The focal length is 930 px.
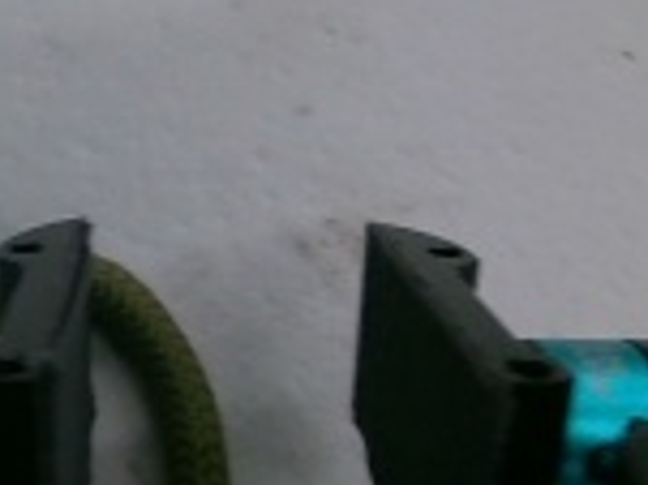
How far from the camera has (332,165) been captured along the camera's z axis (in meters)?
0.133

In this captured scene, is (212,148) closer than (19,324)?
No

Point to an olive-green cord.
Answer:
[173, 405]

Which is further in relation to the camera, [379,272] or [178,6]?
[178,6]

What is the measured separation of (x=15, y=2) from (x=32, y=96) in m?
0.014

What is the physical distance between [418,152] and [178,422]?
5.5 centimetres

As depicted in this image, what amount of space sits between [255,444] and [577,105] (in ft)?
0.249

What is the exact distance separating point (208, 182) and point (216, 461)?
0.037 m

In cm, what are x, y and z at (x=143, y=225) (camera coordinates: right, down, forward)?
(-2.3, -0.2, 11.8)

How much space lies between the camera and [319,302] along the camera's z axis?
12.5 cm

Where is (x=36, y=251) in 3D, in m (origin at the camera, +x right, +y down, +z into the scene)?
(-0.028, 0.001, 0.088)

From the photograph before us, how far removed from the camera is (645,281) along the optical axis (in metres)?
0.148

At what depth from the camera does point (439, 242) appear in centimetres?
9.8

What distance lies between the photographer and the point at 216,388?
4.55 inches

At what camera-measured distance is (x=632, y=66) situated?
6.35 inches

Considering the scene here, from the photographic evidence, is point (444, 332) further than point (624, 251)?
No

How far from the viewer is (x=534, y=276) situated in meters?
0.140

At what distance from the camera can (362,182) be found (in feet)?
0.439
